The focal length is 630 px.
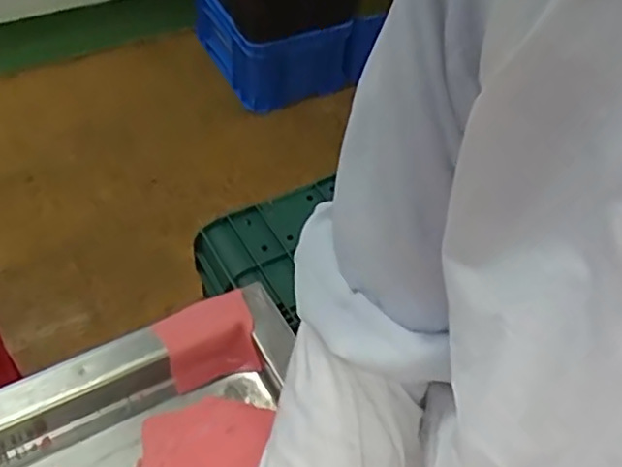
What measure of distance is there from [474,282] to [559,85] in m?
0.087

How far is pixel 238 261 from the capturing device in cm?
100.1

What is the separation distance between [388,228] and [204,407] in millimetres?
331

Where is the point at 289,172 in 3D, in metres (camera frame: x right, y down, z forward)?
(-0.069, -0.192, 2.016)

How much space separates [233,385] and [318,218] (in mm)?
259

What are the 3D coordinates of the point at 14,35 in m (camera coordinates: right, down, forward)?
(-0.953, -0.636, 2.035)

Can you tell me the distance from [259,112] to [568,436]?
1.837 m

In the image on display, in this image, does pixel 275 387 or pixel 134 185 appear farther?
pixel 134 185

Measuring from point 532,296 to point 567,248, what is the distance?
0.025 meters

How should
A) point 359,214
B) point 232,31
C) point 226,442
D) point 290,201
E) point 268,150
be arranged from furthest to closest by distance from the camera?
point 268,150, point 232,31, point 290,201, point 226,442, point 359,214

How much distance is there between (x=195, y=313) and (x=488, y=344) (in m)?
0.376

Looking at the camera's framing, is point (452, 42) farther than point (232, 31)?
No

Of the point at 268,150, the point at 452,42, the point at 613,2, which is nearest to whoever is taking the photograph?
the point at 613,2

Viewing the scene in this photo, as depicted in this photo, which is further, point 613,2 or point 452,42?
point 452,42

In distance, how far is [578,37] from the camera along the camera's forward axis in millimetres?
185

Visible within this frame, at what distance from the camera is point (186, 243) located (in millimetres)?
1663

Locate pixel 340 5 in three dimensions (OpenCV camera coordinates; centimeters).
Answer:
(8.7, -67.4, 187.4)

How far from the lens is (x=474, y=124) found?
0.220 metres

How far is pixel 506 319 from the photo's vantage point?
0.776 feet

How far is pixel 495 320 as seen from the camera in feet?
0.798

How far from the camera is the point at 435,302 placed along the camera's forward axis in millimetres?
316

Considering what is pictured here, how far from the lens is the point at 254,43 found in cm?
183.5

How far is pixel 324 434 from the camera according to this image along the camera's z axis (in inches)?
13.86
